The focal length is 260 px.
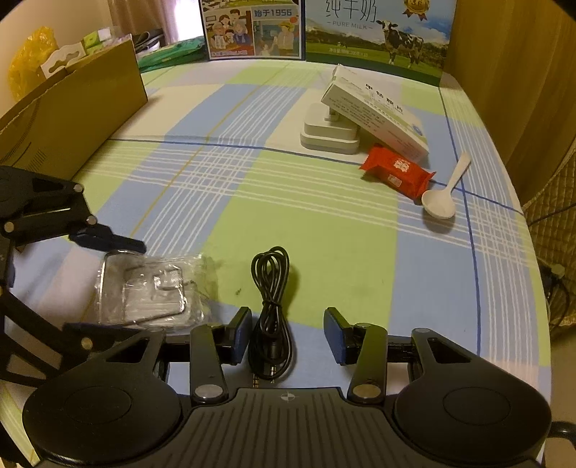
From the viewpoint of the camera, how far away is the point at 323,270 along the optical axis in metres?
0.195

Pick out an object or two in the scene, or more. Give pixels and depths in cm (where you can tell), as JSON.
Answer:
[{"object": "cardboard box", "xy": [72, 107]}, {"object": "coiled black cable", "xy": [272, 288]}, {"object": "clear plastic package", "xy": [151, 288]}, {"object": "tilted medicine box", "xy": [374, 115], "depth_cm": 22.5}, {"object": "white spoon", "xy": [439, 205], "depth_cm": 22.5}, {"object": "red snack packet", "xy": [395, 173], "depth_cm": 22.9}]

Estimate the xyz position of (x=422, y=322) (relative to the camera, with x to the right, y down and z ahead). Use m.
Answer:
(0.096, 0.052, 0.168)

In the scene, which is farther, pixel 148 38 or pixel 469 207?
pixel 148 38

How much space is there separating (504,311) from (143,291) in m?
0.275

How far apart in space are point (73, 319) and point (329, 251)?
22.9 cm

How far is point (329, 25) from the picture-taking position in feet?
1.217

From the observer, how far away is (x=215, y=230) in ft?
0.721

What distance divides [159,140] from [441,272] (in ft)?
1.163

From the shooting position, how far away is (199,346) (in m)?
0.079

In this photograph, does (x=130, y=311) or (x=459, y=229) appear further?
(x=459, y=229)

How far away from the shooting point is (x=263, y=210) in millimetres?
231

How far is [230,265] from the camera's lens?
7.88 inches

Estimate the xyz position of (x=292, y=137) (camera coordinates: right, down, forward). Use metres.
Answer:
(0.007, -0.128, 0.291)

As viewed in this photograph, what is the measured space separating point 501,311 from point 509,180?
198 millimetres

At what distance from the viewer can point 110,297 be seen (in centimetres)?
15.4

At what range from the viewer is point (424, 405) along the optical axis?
0.047 meters

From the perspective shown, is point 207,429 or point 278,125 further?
point 278,125
